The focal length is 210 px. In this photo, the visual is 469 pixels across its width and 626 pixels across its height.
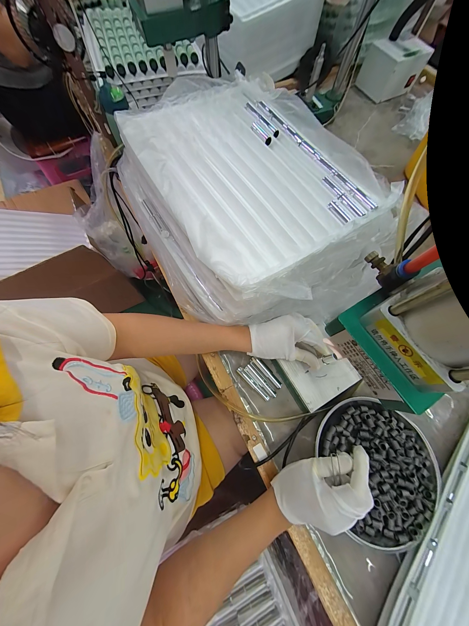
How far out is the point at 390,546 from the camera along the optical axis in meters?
0.31

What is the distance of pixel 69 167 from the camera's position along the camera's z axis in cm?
134.3

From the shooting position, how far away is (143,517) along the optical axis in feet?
0.74

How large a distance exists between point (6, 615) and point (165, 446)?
0.769ft

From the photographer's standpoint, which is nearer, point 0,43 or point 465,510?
point 465,510

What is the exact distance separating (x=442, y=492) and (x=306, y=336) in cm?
33.2

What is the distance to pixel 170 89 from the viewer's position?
41.3 cm

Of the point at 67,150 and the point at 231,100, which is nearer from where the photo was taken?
the point at 231,100

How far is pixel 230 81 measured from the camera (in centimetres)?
44.1

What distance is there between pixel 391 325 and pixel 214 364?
0.30 meters

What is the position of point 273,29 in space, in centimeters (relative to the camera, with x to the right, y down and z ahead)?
(11.4, -83.2, 61.3)

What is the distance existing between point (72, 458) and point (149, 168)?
409 millimetres

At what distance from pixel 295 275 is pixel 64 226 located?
107.8 cm

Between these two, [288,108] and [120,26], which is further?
[120,26]

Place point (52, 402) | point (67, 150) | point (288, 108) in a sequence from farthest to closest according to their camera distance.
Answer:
point (67, 150) > point (288, 108) > point (52, 402)

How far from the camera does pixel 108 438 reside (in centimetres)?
21.4

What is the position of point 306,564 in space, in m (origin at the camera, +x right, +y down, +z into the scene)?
(0.104, 0.364, 0.303)

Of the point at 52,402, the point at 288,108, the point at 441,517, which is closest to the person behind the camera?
the point at 52,402

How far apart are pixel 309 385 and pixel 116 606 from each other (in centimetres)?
32.9

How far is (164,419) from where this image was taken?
1.250 feet

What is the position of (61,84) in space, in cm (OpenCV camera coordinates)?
(-62.1, -82.1, 75.0)

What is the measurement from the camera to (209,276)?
0.36 metres

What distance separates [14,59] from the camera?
0.67 meters
